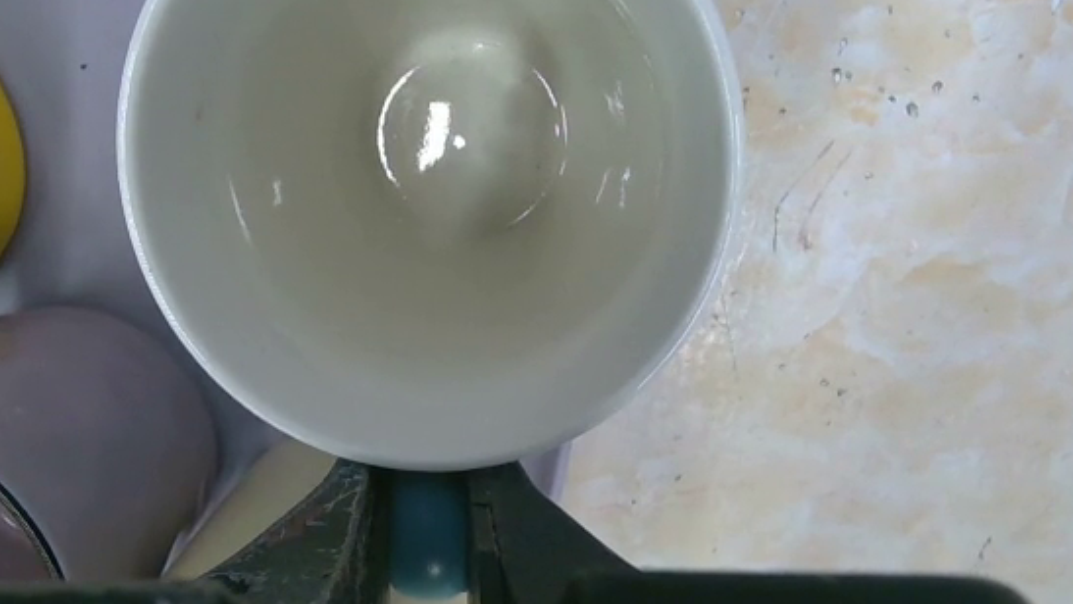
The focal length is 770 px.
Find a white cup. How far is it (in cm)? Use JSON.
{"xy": [430, 104], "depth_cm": 16.2}
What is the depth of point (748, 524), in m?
0.22
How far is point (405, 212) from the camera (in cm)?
16.5
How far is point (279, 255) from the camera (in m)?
0.12
